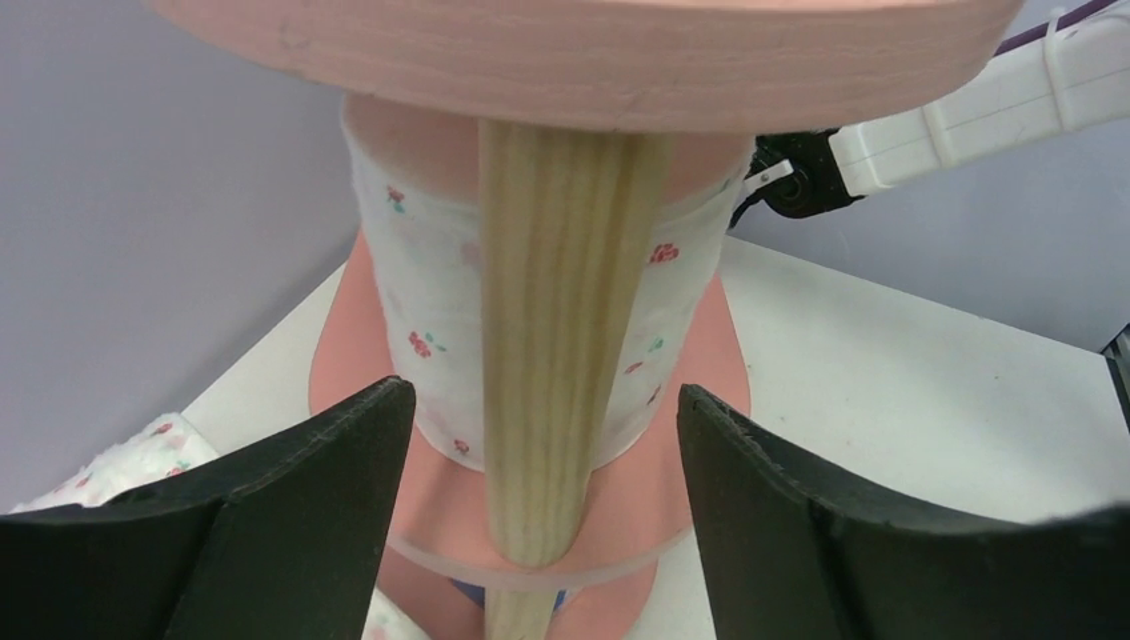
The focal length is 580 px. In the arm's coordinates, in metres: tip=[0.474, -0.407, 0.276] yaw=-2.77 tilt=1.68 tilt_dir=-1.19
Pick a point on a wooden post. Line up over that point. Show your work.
Wooden post: at (570, 183)
Where the gripper would land: below the image
Gap right in the image ≈ 0.001 m
Gap up in the image ≈ -0.017 m (measured in the arm's xy plane; from this camera angle, the point appears above the landing spot)
Image right, in the arm's axes = (cos(yaw), sin(yaw)) = (cos(-2.77), sin(-2.77)) = (-0.932, -0.363)
Image up, in the arm's axes = (-sin(yaw), cos(yaw)) = (0.363, -0.932)
Move = gap right * image right + gap up * image up = 0.001 * (-0.932, -0.363) + (-0.017) * (0.363, -0.932) = (-0.007, 0.015) m
New position = tip + move = (0.474, -0.407) + (-0.007, 0.015) = (0.467, -0.392) m
Length of the move = sqrt((-0.007)^2 + 0.015^2) = 0.017 m
Already lined up (within 0.02 m)? 0.017 < 0.02, so yes
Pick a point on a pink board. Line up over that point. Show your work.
Pink board: at (637, 520)
Where the gripper would land: below the image
Gap right in the image ≈ 0.036 m
Gap up in the image ≈ -0.002 m
Image right, in the arm's axes = (cos(yaw), sin(yaw)) = (cos(-2.77), sin(-2.77)) = (-0.932, -0.363)
Image up, in the arm's axes = (-sin(yaw), cos(yaw)) = (0.363, -0.932)
Move = gap right * image right + gap up * image up = 0.036 * (-0.932, -0.363) + (-0.002) * (0.363, -0.932) = (-0.034, -0.011) m
New position = tip + move = (0.474, -0.407) + (-0.034, -0.011) = (0.440, -0.418) m
Length of the move = sqrt((-0.034)^2 + (-0.011)^2) = 0.036 m
Already lined up (within 0.02 m)? 0.036 >= 0.02, so no
